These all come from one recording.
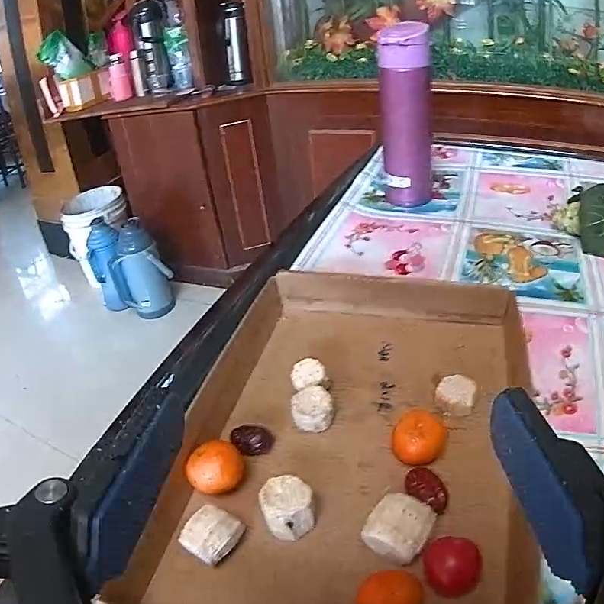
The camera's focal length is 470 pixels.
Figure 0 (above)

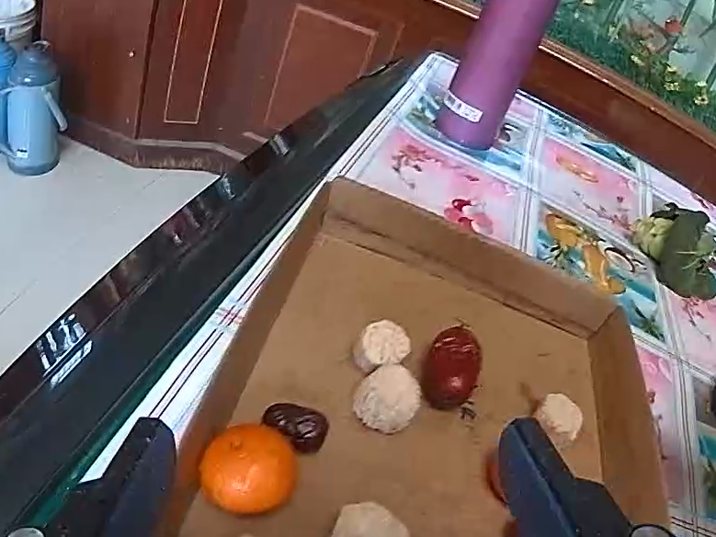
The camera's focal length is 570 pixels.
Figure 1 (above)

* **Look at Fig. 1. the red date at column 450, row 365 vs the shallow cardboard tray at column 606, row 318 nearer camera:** The red date
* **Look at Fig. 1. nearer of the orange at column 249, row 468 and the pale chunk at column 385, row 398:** The orange
